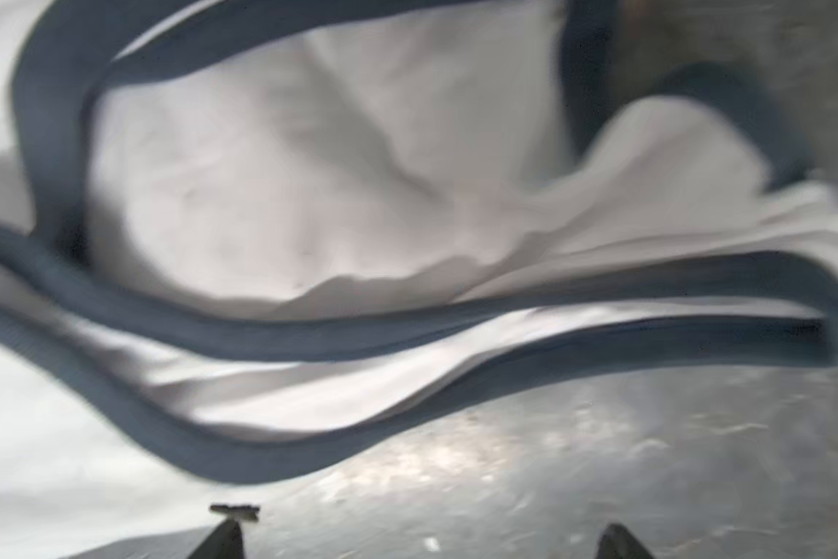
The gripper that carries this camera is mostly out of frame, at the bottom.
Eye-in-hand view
The cloth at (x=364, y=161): offset from the fingertips, in the hand frame in inches? Leave out the unit. Positive means right and up and forward. -> (-0.8, +1.7, +3.7)
